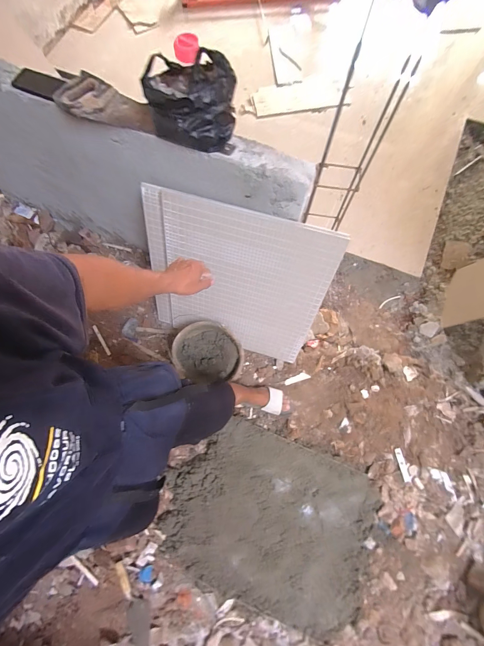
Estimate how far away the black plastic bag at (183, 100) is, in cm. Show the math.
Opposite edges: (200, 47), (201, 151)
True span ~ 26.3 cm
Span in pixels = sqrt((201 - 200)**2 + (151 - 47)**2) = 104 px
Focal length ~ 270 px
Distance = focal length * true span / span in pixels = 270 * 26.3 / 104 = 68.3 cm
